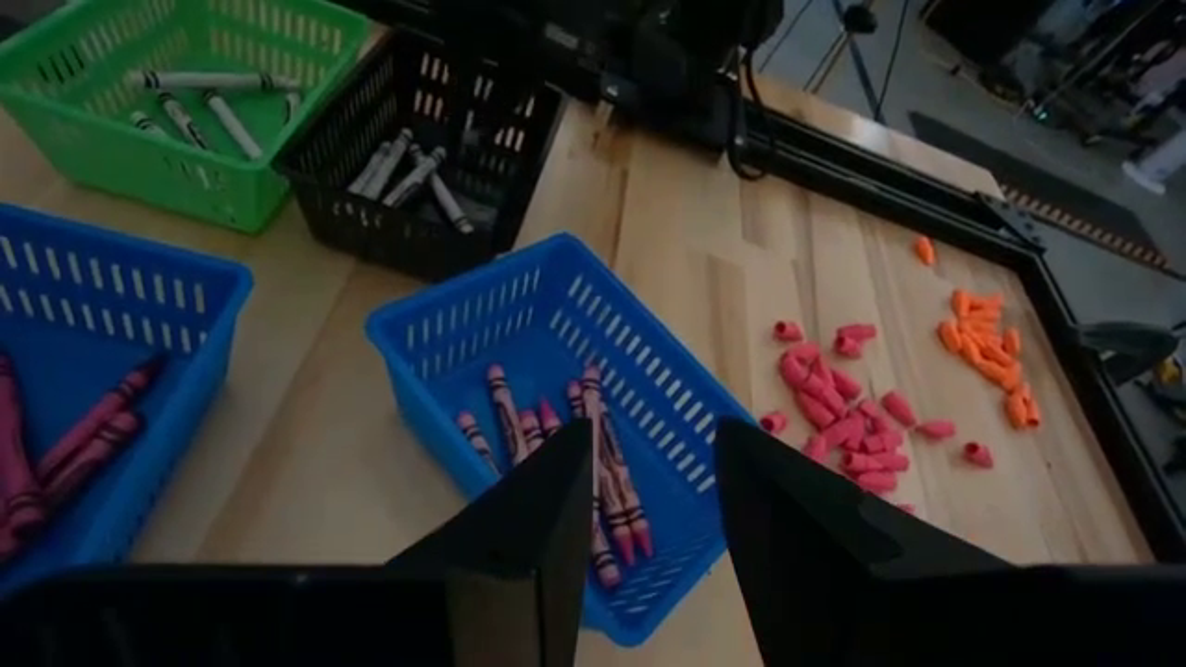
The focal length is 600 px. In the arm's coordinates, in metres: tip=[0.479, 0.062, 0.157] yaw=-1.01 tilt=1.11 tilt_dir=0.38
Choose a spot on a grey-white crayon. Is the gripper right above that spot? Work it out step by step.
Grey-white crayon: pixel (215, 102)
Spot straight below the gripper: (481, 654)
Offset right in the image ≈ -0.188 m
Offset up in the image ≈ 0.256 m
Image right, in the arm's axes = (cos(yaw), sin(yaw)) = (cos(-1.01), sin(-1.01)) = (0.532, -0.847)
Image up, in the arm's axes = (-sin(yaw), cos(yaw)) = (0.847, 0.532)
Move = offset right × image right + offset up × image up = -0.188 × (0.532, -0.847) + 0.256 × (0.847, 0.532) = (0.117, 0.295) m
Goal = tip + move = (0.479, 0.062) + (0.117, 0.295) = (0.596, 0.357) m
Distance to move = √(0.117² + 0.295²) = 0.317 m
Lined up (within 0.02 m)? 0.317 ≥ 0.02, so no
